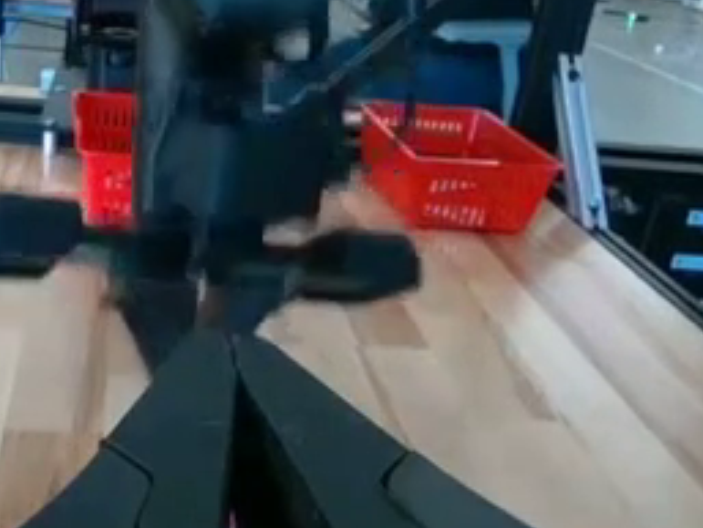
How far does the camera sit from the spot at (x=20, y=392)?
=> 15.8 in
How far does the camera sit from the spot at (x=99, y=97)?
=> 26.5 in
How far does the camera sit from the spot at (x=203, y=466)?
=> 2.8 in
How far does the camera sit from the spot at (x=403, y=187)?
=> 26.6 in
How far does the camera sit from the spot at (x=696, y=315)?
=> 23.8 in
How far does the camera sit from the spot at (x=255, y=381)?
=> 3.6 in
